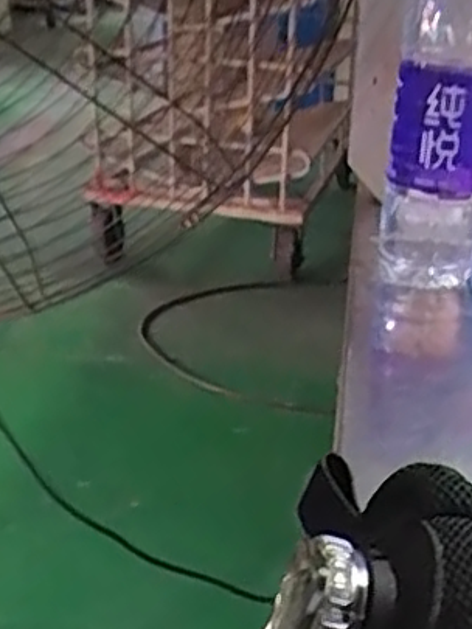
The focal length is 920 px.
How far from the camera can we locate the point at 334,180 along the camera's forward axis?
2.585 metres

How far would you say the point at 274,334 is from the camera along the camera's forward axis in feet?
6.135

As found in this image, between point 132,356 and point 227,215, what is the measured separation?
48.3 centimetres

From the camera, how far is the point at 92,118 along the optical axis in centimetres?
232.6

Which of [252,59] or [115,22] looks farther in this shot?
[115,22]

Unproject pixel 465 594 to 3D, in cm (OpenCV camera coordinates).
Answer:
(3.5, 4.2, 13.6)

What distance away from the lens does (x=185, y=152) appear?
90.01 inches

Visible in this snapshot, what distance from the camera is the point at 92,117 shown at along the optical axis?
2357 mm

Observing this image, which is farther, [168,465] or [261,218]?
[261,218]

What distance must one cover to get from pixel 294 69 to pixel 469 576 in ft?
6.791

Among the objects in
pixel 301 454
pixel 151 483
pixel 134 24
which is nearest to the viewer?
pixel 301 454

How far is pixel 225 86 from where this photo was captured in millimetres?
2208

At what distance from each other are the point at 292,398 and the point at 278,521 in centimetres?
26.9

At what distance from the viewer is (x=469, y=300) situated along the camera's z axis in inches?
22.04

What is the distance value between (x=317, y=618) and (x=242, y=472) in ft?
4.713

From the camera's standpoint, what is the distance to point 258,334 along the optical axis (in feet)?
6.205

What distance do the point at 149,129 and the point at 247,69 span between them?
0.314m

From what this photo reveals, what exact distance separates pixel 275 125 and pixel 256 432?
34.22 inches

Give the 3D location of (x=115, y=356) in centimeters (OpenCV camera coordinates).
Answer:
(-25.6, 9.0, 198.0)

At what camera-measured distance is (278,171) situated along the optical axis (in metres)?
2.240

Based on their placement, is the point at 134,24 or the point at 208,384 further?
the point at 134,24

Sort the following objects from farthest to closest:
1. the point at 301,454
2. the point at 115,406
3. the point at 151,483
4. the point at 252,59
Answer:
the point at 252,59 > the point at 115,406 > the point at 151,483 > the point at 301,454

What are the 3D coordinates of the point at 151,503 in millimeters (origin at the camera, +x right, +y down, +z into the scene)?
(-151, 337, 1633)
